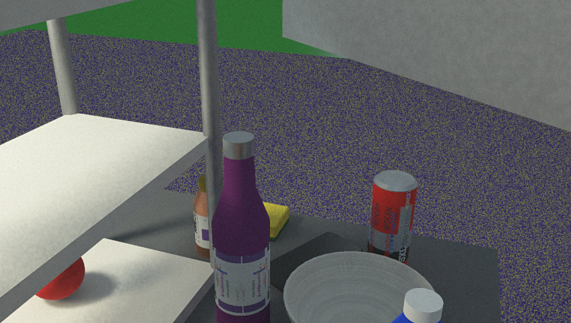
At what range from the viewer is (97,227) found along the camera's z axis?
431 millimetres

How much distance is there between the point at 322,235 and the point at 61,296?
347 mm

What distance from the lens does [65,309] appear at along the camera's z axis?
23.68 inches

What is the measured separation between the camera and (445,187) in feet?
8.844

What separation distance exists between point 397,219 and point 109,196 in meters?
0.340

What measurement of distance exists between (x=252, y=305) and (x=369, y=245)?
0.631 feet

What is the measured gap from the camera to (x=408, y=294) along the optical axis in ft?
1.424

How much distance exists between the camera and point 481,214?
8.065 feet

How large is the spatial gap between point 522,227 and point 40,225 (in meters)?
2.314

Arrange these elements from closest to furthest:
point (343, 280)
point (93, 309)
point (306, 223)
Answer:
point (93, 309) < point (343, 280) < point (306, 223)

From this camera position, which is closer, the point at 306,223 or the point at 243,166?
the point at 243,166

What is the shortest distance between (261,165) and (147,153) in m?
2.343

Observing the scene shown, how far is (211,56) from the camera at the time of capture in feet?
1.828

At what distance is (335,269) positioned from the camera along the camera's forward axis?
2.121 feet

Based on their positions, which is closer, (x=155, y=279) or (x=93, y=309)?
(x=93, y=309)

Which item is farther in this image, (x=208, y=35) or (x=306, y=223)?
(x=306, y=223)

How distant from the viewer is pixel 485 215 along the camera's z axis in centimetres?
244.8

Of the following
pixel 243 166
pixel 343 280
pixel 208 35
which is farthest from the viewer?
pixel 343 280

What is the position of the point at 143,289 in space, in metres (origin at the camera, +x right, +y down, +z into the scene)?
(-0.169, 0.152, 0.635)

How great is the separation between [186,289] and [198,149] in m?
0.177

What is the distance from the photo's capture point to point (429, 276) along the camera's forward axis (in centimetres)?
69.2

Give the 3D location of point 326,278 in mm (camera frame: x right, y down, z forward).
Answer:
(49, 141, 641)

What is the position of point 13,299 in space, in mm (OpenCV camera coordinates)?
(-182, 92, 357)
